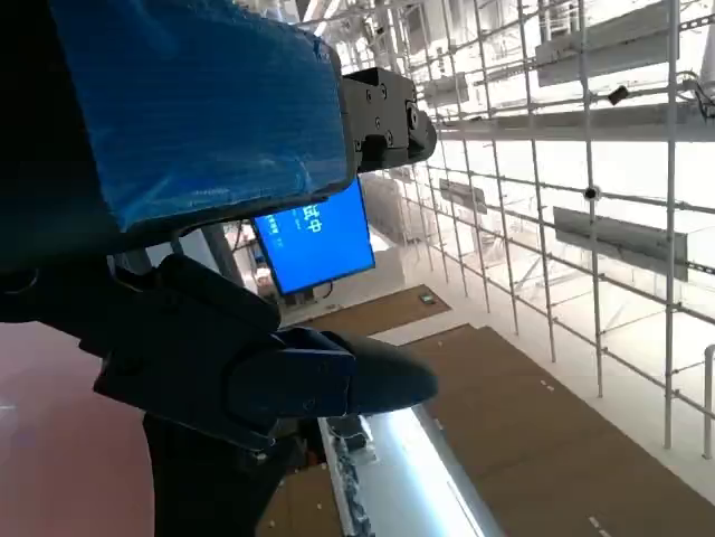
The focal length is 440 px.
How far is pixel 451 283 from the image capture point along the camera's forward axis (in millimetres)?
5012

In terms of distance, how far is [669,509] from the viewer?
6.947 ft

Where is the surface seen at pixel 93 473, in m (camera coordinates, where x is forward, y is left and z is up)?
(0.307, 0.186, -0.143)

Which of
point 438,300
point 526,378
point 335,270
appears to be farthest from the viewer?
point 438,300

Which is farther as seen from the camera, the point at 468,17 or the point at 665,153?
the point at 468,17

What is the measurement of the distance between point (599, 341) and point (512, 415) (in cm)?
95.7

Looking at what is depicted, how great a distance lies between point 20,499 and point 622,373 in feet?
11.842

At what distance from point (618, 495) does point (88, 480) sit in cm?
266.6

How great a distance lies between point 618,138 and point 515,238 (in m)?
1.491

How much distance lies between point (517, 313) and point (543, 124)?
5.650 feet

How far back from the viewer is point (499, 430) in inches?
110.53

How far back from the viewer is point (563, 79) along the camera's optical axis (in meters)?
2.814

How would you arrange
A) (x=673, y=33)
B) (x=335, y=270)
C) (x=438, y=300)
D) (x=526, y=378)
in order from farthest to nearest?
(x=438, y=300) > (x=526, y=378) > (x=673, y=33) > (x=335, y=270)

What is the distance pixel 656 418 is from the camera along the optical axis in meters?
2.745

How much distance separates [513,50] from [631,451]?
279.9 centimetres

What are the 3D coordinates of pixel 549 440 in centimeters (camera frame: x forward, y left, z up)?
(264.9, -117.4, -102.8)

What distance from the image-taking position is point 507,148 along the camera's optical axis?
3.711 m

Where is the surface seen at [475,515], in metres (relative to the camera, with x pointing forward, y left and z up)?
(2.400, -0.658, -1.345)

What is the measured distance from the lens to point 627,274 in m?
2.919

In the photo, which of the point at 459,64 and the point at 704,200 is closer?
the point at 704,200

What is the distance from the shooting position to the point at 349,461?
296.2cm

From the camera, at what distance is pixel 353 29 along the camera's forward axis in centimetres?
473.5
